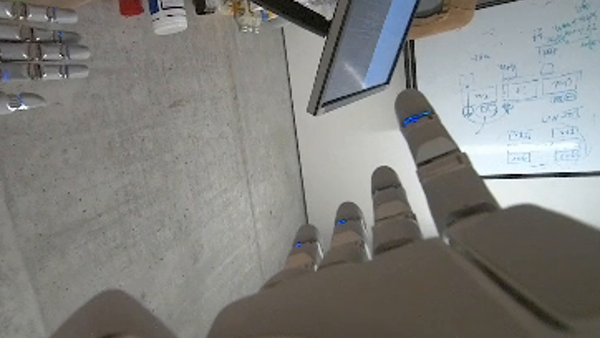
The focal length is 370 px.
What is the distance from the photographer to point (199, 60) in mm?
1549

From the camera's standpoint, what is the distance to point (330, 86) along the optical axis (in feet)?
2.623

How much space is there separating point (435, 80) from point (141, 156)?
1.522 meters

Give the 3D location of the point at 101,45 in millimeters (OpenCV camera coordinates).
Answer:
(-622, -356, 1065)

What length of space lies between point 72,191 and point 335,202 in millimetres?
1894

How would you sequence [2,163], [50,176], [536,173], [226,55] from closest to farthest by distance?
[2,163], [50,176], [226,55], [536,173]

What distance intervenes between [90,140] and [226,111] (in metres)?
0.792

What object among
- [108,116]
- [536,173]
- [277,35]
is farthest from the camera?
[277,35]

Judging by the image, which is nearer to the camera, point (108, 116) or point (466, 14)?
point (108, 116)

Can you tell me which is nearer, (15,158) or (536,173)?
(15,158)

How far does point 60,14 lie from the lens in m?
0.378

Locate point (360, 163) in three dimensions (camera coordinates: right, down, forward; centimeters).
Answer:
(36.7, -3.5, 247.7)

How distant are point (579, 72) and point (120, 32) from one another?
75.68 inches

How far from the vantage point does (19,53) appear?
0.355 m

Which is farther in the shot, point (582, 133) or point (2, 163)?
point (582, 133)

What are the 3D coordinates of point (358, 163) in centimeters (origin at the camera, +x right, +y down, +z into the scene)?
(35.7, -3.5, 248.0)

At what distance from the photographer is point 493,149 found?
202.0 centimetres

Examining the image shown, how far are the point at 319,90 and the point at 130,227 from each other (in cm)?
77.2

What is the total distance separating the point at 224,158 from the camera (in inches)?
66.98

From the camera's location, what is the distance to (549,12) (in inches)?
71.66

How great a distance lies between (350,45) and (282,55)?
166.0 cm

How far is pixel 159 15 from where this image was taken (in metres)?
1.042

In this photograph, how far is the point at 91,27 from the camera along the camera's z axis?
1.034 meters
